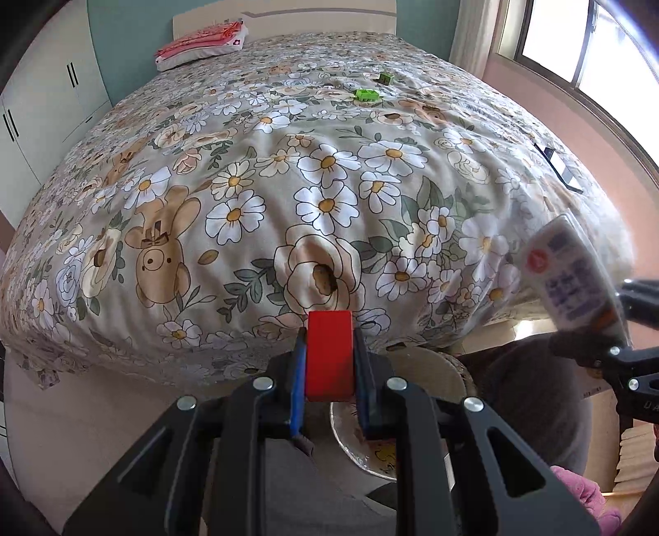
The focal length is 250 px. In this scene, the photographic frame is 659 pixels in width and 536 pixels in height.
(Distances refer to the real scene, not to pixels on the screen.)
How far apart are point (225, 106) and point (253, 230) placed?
0.378 m

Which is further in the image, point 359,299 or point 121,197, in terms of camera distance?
point 121,197

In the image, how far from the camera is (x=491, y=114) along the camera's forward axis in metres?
0.445

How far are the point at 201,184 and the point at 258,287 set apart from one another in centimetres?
15.0

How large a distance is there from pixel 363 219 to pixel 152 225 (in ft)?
0.761

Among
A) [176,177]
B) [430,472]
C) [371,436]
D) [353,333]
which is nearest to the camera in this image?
[430,472]

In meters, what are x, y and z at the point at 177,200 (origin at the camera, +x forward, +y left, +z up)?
(0.245, 0.181, 0.086)

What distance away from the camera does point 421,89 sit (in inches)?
19.35

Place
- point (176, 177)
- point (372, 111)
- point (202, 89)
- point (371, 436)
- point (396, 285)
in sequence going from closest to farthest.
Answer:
point (371, 436)
point (396, 285)
point (176, 177)
point (372, 111)
point (202, 89)

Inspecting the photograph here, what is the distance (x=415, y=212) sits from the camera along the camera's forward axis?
0.241m

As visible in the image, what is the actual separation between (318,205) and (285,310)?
0.105 m

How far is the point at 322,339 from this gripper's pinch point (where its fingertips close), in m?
0.026

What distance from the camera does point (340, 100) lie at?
1.341 feet

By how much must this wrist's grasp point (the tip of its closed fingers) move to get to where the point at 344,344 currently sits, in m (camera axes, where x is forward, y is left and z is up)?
(-0.026, -0.005, 0.005)

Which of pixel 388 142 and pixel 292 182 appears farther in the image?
pixel 388 142

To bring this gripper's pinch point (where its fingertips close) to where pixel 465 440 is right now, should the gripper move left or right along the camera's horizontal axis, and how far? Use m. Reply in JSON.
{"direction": "right", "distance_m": 0.039}

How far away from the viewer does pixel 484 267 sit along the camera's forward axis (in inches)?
9.41

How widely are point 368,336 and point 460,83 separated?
0.883m

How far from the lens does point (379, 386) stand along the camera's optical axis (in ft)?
0.263

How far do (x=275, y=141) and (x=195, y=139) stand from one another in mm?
172

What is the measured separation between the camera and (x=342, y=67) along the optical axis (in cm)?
56.2

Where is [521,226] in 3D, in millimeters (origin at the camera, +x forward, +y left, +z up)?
(236, -225, 56)

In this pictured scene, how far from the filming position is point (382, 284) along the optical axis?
23.6 centimetres

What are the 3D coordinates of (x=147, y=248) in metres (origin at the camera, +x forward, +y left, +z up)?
(0.215, 0.198, 0.027)

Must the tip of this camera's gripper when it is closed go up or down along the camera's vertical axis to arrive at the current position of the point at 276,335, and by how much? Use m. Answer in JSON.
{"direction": "down", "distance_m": 0.028}

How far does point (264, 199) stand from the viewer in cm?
23.7
